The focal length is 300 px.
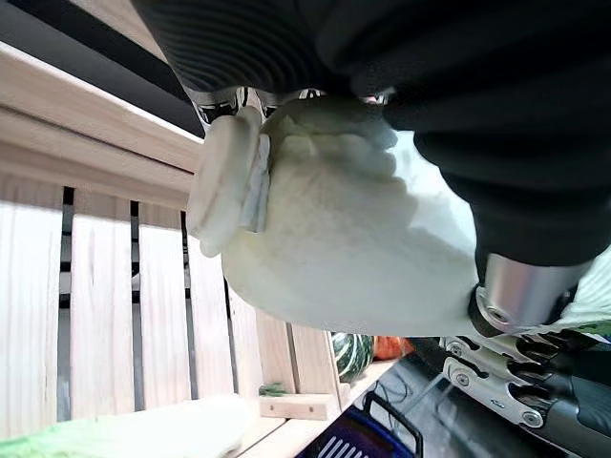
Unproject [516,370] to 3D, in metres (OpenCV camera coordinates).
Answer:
(0.122, 0.074, 0.181)

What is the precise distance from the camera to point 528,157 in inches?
2.06

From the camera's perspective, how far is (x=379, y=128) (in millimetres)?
92

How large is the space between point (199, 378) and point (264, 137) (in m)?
0.429

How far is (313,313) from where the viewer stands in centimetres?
11.1

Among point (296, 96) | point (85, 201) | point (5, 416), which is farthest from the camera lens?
point (85, 201)

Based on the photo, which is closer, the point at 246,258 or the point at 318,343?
the point at 246,258

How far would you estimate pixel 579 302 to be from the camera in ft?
0.367

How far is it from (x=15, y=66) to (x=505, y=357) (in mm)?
386

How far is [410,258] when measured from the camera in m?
0.102

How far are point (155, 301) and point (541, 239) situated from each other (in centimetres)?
42.7

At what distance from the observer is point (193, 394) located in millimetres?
419

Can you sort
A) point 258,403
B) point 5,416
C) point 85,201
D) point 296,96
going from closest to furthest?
point 296,96, point 5,416, point 85,201, point 258,403

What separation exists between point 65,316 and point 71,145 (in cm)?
17.8

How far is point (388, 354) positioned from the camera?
2.280 feet

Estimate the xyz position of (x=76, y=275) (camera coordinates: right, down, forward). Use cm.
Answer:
(-25.8, 3.0, 33.1)

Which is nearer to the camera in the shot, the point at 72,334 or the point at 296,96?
the point at 296,96

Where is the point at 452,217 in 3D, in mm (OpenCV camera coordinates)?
(46, -10, 100)

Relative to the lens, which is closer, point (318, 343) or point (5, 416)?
point (5, 416)

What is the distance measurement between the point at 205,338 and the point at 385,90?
1.522 feet

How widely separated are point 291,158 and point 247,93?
2.9cm

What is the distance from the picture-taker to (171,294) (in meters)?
0.422

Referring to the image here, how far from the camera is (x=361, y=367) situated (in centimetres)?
55.1
